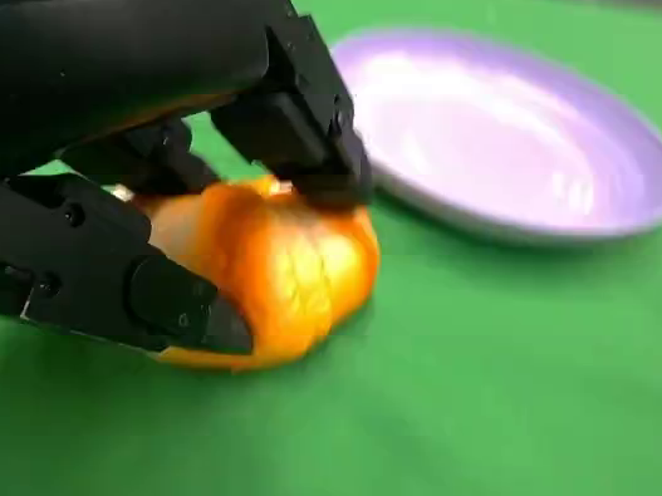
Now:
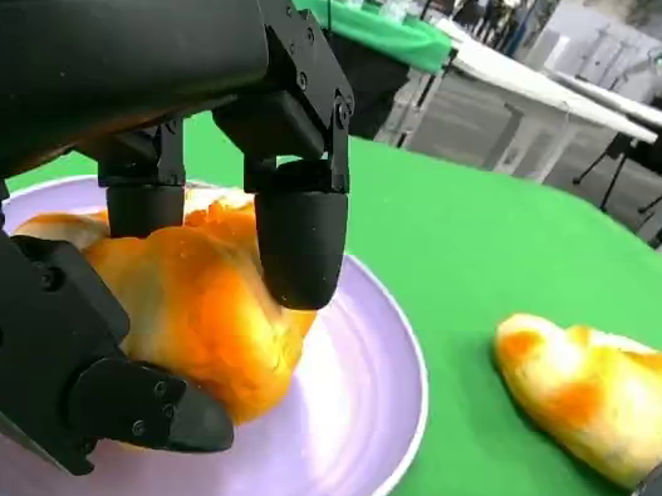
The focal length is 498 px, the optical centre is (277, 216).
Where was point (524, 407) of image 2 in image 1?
out of view
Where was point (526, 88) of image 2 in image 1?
out of view
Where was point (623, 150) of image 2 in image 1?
out of view
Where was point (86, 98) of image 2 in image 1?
on the gripper
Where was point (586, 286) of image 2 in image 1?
out of view
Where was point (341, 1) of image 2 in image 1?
out of view
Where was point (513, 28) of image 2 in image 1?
out of view
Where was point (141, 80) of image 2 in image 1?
on the gripper
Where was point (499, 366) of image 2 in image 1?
out of view
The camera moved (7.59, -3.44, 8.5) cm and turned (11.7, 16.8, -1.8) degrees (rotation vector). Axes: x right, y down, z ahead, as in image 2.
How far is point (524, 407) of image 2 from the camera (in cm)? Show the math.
Match in image 1: out of view, so can't triangulate
Depth by eye ≈ 23.7 cm
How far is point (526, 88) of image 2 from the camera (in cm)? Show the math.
Match in image 1: out of view, so can't triangulate
Depth by eye ≈ 110.0 cm
